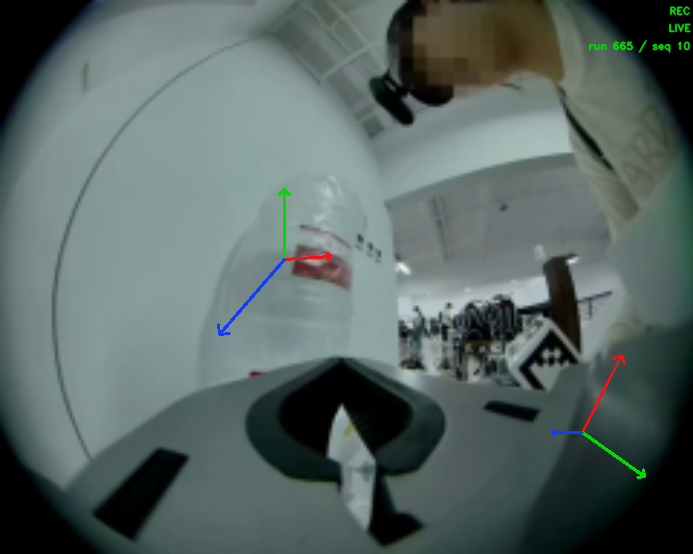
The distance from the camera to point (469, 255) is 4.47 metres.
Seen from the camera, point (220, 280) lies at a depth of 0.33 metres.
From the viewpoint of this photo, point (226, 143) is 0.36 metres away.
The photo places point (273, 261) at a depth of 0.26 metres.
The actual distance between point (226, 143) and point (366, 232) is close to 0.91 metres.
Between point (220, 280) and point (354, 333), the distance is 0.62 metres.
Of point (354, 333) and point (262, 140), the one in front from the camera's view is point (262, 140).
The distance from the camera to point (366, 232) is 1.10 metres.
